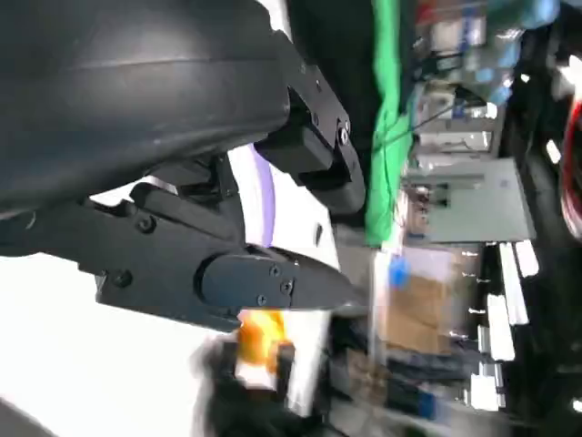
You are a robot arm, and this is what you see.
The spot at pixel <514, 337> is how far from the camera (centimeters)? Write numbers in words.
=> three hundred ninety-five centimetres
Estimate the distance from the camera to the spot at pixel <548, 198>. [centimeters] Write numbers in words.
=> three hundred eighty-five centimetres
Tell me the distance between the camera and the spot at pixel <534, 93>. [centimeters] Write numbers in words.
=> four hundred seven centimetres
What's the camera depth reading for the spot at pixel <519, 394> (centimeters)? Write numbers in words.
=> three hundred seventy-nine centimetres
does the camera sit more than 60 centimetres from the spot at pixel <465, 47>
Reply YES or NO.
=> YES
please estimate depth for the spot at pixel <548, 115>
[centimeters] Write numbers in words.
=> three hundred eighty-nine centimetres
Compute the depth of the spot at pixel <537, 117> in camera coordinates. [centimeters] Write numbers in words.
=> three hundred ninety-three centimetres
